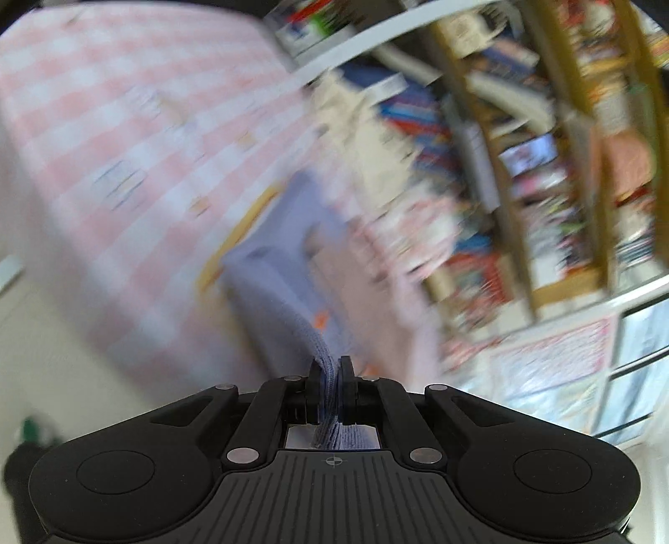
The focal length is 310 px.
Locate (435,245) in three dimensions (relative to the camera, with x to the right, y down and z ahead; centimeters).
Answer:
(22.8, -9.8, 68.5)

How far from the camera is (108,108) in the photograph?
0.572 ft

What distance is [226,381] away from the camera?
227 mm

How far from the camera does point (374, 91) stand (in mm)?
567

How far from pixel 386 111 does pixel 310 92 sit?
196 millimetres

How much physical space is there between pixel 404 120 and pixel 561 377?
1674mm

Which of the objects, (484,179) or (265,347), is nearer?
(265,347)

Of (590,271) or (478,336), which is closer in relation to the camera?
(590,271)

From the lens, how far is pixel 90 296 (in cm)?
14.9

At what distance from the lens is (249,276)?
256mm

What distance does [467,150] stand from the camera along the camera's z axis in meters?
0.625

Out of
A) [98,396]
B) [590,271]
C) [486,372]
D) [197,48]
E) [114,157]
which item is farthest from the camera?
[486,372]

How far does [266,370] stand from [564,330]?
1548 mm

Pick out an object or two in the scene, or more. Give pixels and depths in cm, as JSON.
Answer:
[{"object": "bed stand crowded bookshelves", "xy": [499, 168], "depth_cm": 62.0}]

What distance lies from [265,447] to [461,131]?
74.1 centimetres

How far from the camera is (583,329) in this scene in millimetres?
1214

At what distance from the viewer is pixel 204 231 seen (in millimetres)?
249

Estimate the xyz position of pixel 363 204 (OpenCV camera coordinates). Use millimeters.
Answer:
(58, -175, 638)
